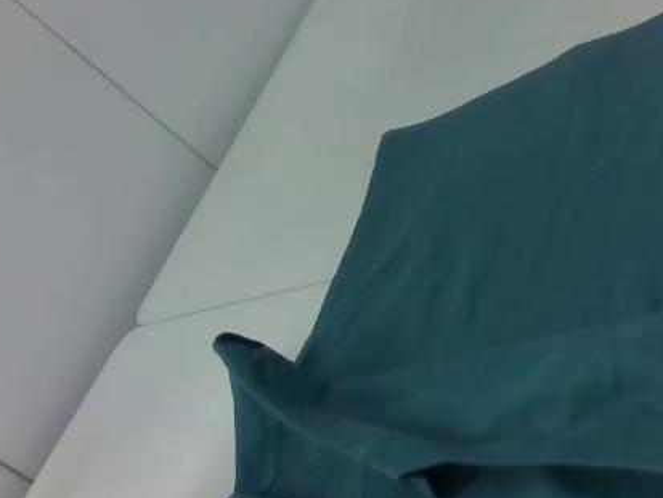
Query: Range to pixel <480, 89>, in cm?
Result: Roughly 71.0 centimetres.
Query: What depth does the camera see pixel <98, 238> at, in cm?
Result: Roughly 97.6 centimetres.
Query: How far away does pixel <525, 153> sit from the point where this was shot, in cm?
Result: Roughly 60.7 centimetres.
Query: From the camera's viewpoint, is pixel <77, 65> closer in than pixel <355, 431>? Write 1 for yes and 0 for no.
Result: 0
Query: Tell me how far into the scene pixel <646, 376> sits, measured from the camera. (Unit: cm)
Result: Roughly 42.1 centimetres.
Query: i need the depth for pixel <562, 122>
(Unit: cm)
Result: Roughly 59.7 centimetres.
Query: If I drew a straight line from pixel <562, 122> to pixel <480, 89>, how long would it be, in cm?
Result: Roughly 12.4 centimetres.
